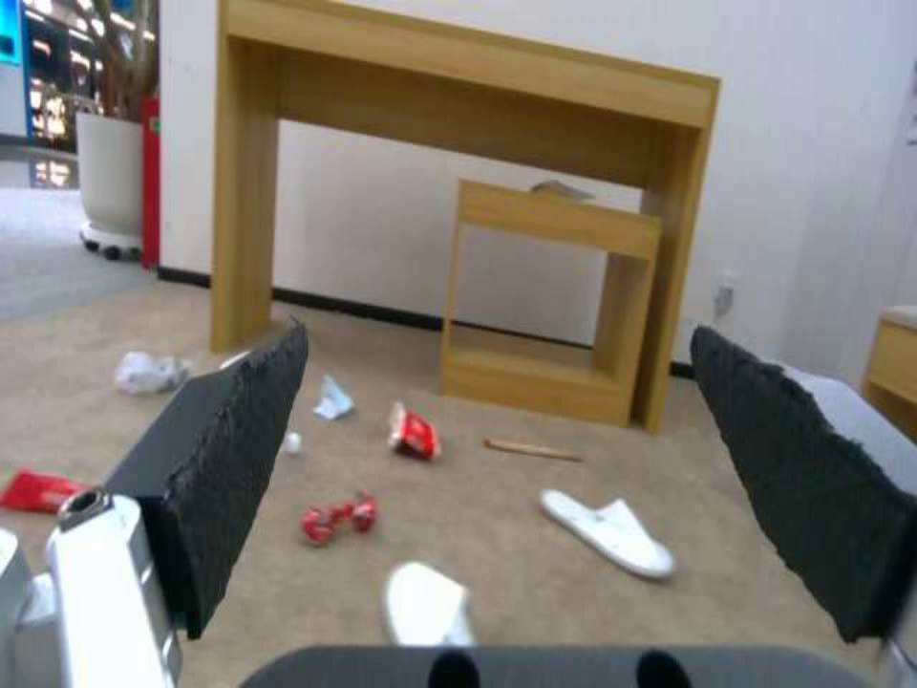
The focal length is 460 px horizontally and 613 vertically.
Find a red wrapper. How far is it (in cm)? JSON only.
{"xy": [412, 436], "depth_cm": 101.5}
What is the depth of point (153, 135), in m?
2.002
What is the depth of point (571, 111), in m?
1.577
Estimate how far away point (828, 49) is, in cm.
181.4
